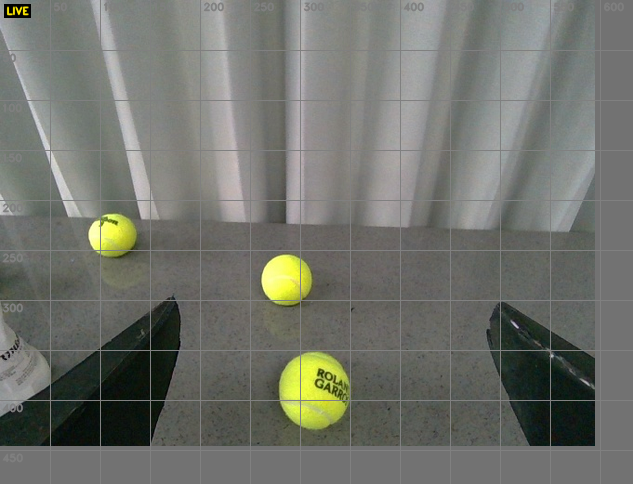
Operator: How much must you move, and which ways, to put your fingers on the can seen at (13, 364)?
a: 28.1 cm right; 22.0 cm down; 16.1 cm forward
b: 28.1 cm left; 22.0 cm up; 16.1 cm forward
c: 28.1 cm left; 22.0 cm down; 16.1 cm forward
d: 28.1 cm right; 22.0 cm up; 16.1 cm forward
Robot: c
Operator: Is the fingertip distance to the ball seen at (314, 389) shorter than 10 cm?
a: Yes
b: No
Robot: b
